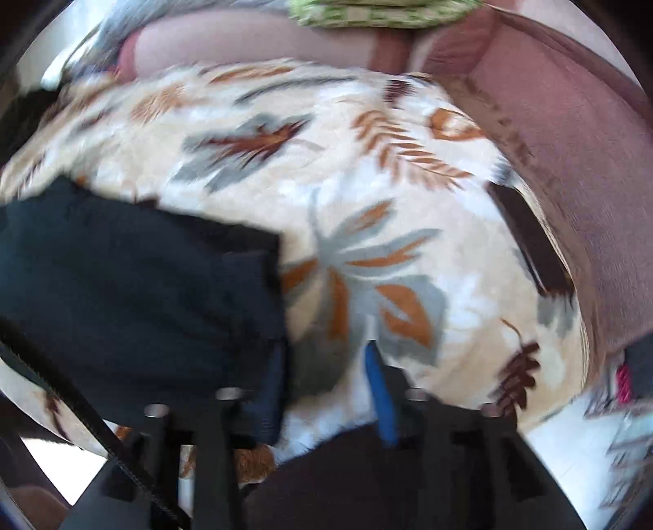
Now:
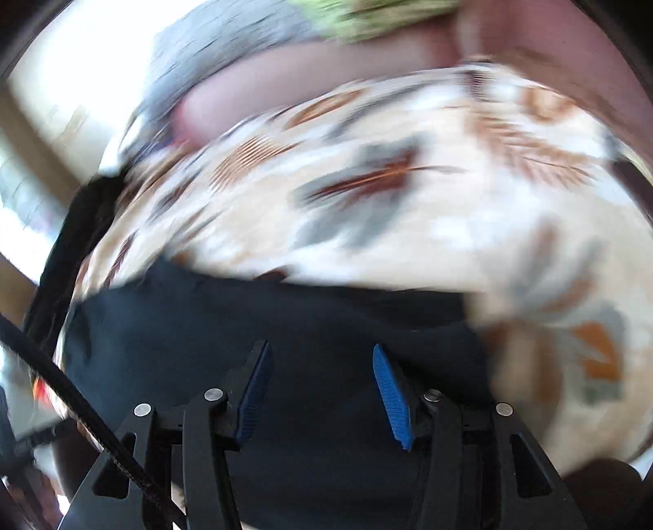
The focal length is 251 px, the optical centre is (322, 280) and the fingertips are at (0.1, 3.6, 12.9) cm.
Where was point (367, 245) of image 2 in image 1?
[225, 189]
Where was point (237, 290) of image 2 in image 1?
[104, 207]
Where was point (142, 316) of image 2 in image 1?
[34, 227]
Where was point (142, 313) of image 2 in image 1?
[35, 224]
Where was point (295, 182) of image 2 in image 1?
[193, 130]
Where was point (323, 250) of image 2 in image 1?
[191, 187]
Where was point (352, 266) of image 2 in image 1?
[207, 202]
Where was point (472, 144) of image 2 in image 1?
[354, 135]
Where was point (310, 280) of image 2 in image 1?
[172, 208]
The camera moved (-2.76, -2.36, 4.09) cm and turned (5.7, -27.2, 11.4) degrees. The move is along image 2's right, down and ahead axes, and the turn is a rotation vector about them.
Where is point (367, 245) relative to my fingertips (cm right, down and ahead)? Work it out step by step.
In image 1: (225, 189)
Lens distortion: too large to triangulate
Estimated depth ~ 17.4 cm
Right of the camera = (x - centre x) * depth / focal length = (367 - 322) * 17.4 / 251 = 3.1 cm
Down from the camera = (y - centre y) * depth / focal length = (245 - 280) * 17.4 / 251 = -2.4 cm
Offset = (right, down, depth) - fingertips = (3.1, -2.4, 17.4) - (0.1, 3.6, 12.9) = (3.0, -6.0, 4.5) cm
If I closed now, would that point be between the fingertips? no
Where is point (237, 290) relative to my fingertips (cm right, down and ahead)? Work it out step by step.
In image 1: (104, 207)
Lens distortion: too large to triangulate
Estimated depth ~ 19.3 cm
Right of the camera ~ -6.8 cm
Down from the camera ~ 0.7 cm
Offset = (right, down, depth) - fingertips = (-6.8, 0.7, 19.3) - (0.1, 3.6, 12.9) = (-6.9, -2.9, 6.4) cm
If I closed now, would that point be between the fingertips? no
